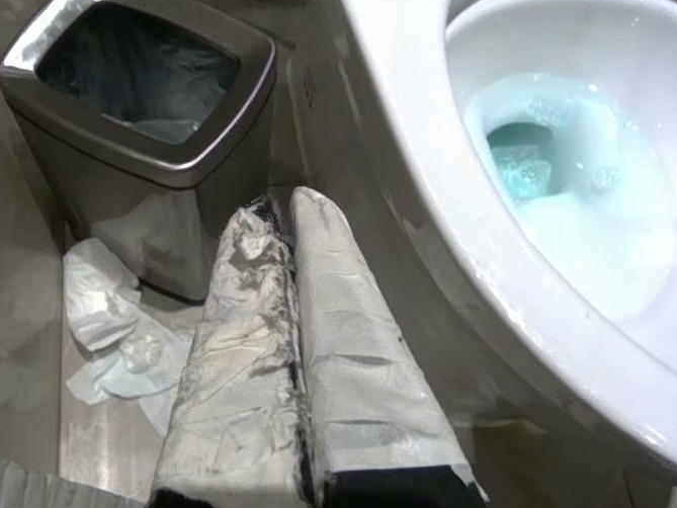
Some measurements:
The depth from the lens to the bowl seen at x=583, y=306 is 39.0 centimetres.
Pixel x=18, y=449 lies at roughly 59.2 centimetres from the camera.
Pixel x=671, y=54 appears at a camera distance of 61.8 centimetres.
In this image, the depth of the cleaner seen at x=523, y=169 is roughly 65.6 centimetres.
